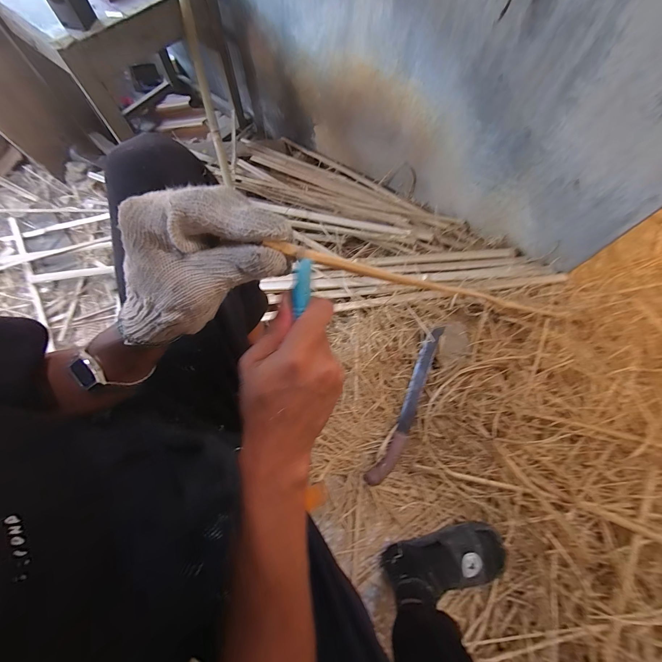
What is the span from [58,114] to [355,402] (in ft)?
4.726

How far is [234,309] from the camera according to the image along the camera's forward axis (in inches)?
14.51

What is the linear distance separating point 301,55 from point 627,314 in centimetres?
110.6

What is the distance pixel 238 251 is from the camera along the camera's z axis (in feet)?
0.561

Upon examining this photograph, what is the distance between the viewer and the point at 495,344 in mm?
687

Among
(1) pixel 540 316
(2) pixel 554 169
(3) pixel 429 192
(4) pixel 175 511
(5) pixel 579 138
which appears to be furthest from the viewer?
(3) pixel 429 192

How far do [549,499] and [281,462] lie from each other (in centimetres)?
64.2

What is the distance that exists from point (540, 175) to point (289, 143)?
814 mm

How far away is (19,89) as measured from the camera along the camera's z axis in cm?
92.5

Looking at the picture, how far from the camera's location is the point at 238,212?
162mm

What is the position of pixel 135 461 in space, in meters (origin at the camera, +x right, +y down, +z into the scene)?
(-0.216, 0.144, 0.309)

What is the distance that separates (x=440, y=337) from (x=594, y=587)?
0.553 meters

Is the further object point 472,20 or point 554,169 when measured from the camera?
point 554,169

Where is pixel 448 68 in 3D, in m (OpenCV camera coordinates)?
(0.252, -0.565, 0.603)

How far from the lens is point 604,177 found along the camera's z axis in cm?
58.1

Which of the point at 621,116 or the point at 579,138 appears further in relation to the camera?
the point at 579,138

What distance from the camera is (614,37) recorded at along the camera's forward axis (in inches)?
17.32

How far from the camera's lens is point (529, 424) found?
0.609 meters

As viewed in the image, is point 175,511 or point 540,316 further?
point 540,316

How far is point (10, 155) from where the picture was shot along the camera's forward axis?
1.024 m

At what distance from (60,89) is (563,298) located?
1.700m

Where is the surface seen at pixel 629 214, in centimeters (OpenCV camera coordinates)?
(63.6, -24.8, 59.6)

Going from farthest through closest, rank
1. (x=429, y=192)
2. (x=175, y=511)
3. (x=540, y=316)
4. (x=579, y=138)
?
(x=429, y=192) → (x=540, y=316) → (x=579, y=138) → (x=175, y=511)
